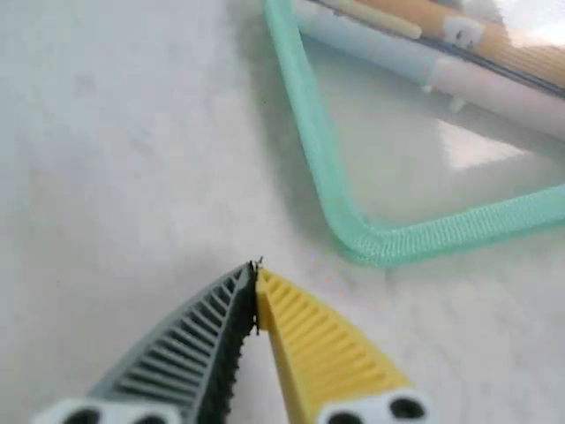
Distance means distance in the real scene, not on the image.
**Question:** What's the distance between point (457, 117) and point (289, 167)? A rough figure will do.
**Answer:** Around 69mm

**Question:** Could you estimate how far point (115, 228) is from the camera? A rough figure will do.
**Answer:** Around 162mm

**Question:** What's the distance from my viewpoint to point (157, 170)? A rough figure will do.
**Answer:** Around 166mm

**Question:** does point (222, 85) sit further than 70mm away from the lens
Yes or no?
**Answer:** Yes

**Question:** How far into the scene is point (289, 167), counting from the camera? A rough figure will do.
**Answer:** Around 160mm

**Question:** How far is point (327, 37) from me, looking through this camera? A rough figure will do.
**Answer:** Around 171mm

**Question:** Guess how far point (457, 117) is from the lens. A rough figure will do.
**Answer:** Around 157mm

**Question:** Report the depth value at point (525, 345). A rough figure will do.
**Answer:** Around 134mm

